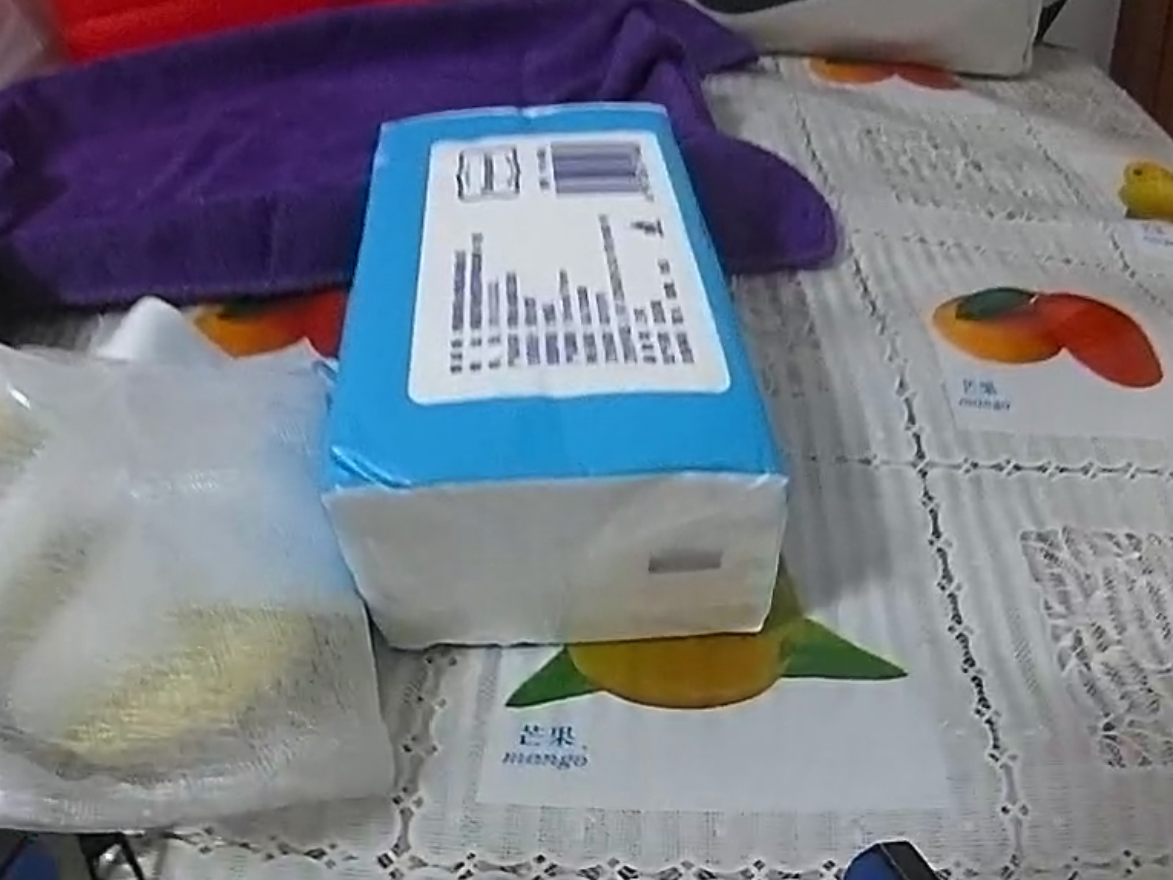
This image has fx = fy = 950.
> Could you work out the distance between the blue tissue pack @ 554,457 and the purple towel @ 197,167 (mm)?
Measured in 3D, the distance from the blue tissue pack @ 554,457 to the purple towel @ 197,167 is 299 mm.
> the blue tissue pack @ 554,457 broader than 200 mm
True or false?
False.
> Camera distance of the purple towel @ 197,167 (mm)?
The z-distance from the camera to the purple towel @ 197,167 is 386 mm.
> Compute the depth of the blue tissue pack @ 554,457 in camera coordinates. Use mm.
Relative to the camera, the blue tissue pack @ 554,457 sits at a depth of 173 mm.
